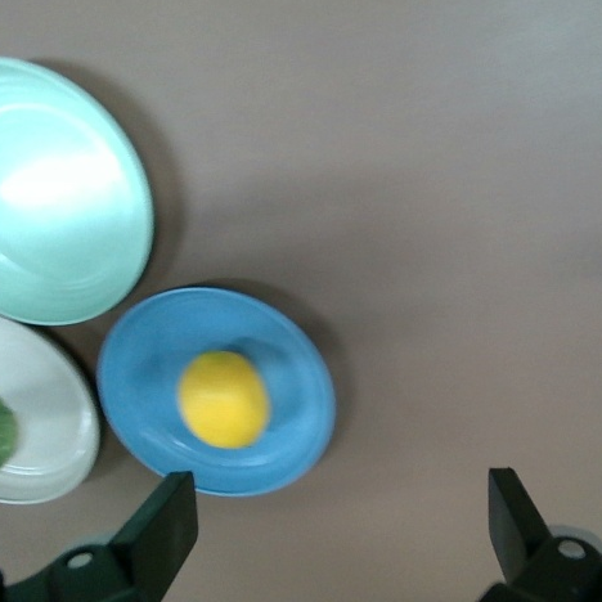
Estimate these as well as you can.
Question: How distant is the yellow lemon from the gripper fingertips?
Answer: Approx. 23.5 cm.

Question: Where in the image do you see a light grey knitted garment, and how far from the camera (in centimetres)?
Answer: This photo doesn't show any light grey knitted garment.

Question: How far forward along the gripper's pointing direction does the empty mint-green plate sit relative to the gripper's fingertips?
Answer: Approx. 23.7 cm.

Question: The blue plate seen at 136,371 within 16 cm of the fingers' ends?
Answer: No.

